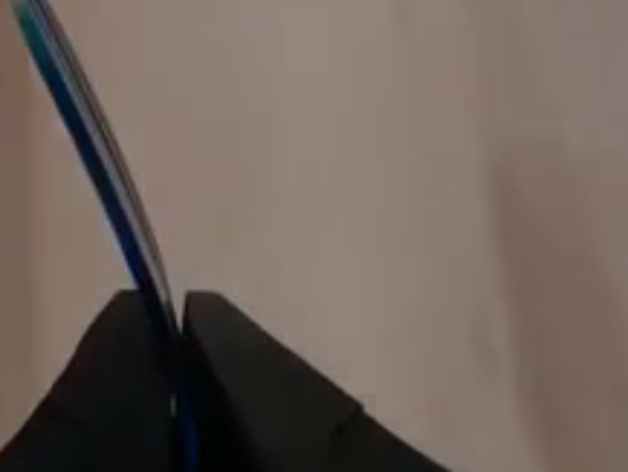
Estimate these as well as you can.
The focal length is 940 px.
In terms of distance to the camera, between the point at <360, 36> and the point at <44, 374> the larger belongs to the point at <360, 36>.
The camera is separated from the point at <557, 432> by 22.0 centimeters.
The 3D distance between the point at <594, 97> and the point at <44, 374> comes to 14.8 centimeters.
The camera is separated from the point at <594, 97> by 24.5 centimeters.
The distance separating the point at <13, 296> and the point at <360, 36> is roughly 11.0 centimeters.
The distance from the point at <557, 432> to the point at <27, 186> is 13.4 centimeters.
The depth of the point at <163, 256> is 22.5 centimeters.
From the lens, the point at <27, 186> is about 22.7 centimeters away.
